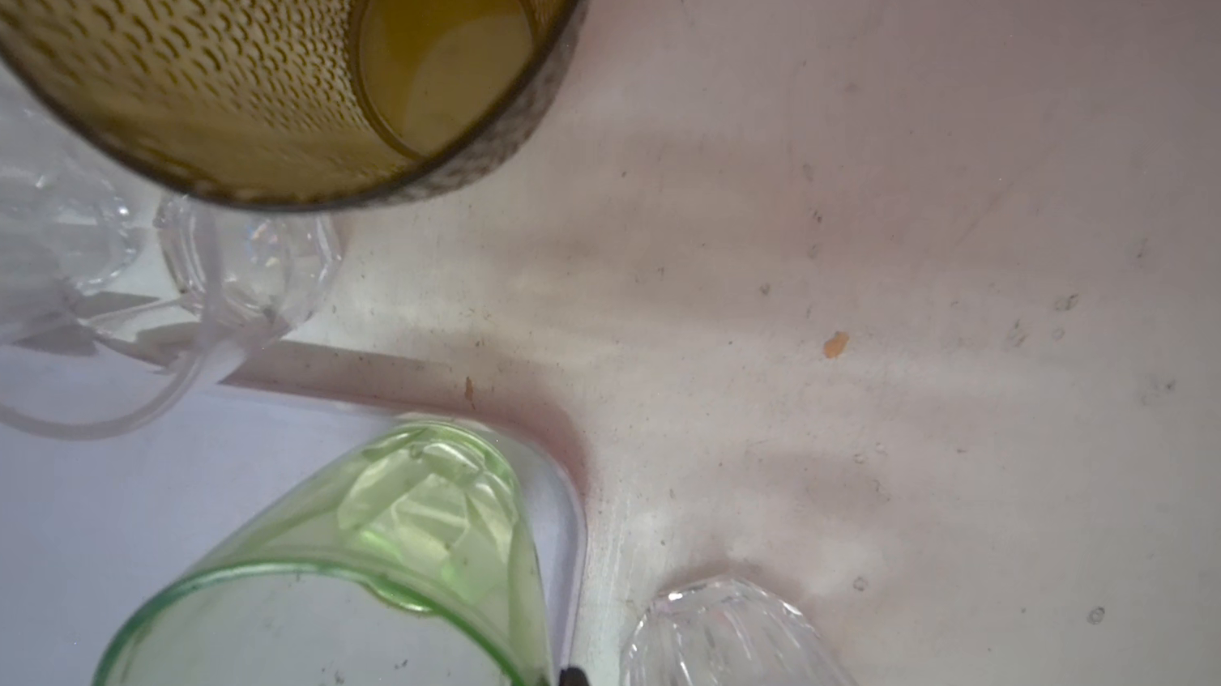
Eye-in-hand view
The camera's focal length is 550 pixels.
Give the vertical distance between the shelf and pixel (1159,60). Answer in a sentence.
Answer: Relative to the shelf, the height of pixel (1159,60) is 0 millimeters.
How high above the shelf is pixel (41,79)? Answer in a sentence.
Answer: Measured up from the shelf, pixel (41,79) is at 96 millimeters.
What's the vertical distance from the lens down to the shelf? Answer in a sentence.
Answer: The lens's height over the shelf is 161 millimeters.
